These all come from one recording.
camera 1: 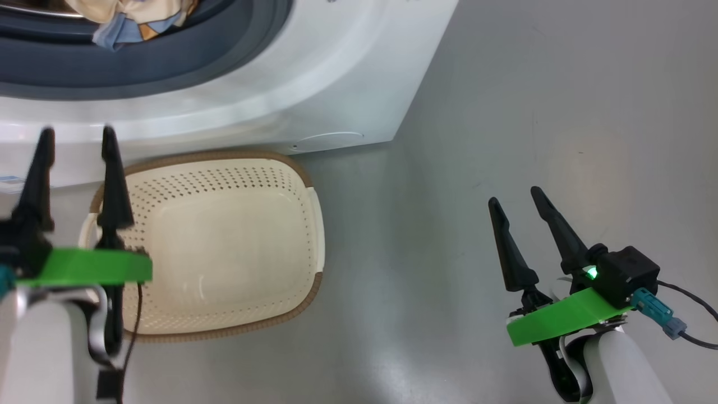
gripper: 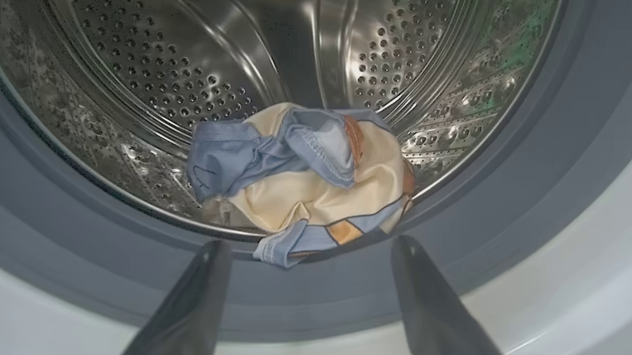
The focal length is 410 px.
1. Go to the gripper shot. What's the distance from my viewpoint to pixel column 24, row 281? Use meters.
Around 0.170 metres.
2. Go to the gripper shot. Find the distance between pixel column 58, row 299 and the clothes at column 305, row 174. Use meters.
Around 0.146 metres.
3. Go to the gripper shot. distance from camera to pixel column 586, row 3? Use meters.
Around 0.175 metres.
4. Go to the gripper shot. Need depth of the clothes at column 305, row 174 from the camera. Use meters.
Around 0.260 metres.
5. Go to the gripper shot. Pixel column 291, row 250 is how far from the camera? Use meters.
Around 0.243 metres.
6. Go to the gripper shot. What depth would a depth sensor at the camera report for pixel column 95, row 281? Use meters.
Around 0.189 metres.
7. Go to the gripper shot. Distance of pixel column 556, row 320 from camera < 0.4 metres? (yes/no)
Yes.
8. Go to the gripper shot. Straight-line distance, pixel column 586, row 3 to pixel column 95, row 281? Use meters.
Around 0.257 metres.
